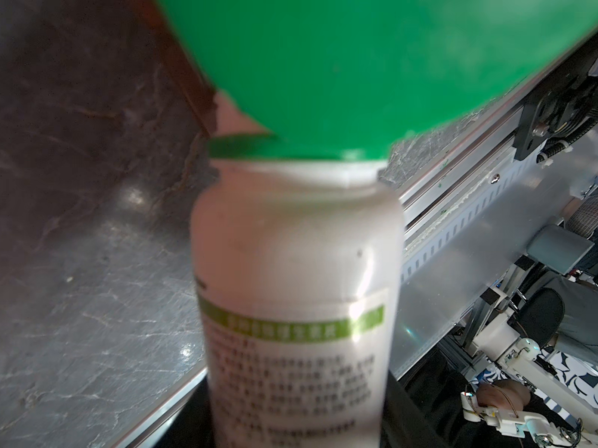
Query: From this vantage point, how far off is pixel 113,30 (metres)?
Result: 0.069 metres
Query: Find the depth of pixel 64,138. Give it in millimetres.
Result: 75 millimetres
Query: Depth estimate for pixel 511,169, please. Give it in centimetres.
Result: 27.5 centimetres
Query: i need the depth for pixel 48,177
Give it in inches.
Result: 3.1 inches
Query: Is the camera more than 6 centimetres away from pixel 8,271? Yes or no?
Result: yes
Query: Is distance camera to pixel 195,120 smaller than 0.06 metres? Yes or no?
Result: no
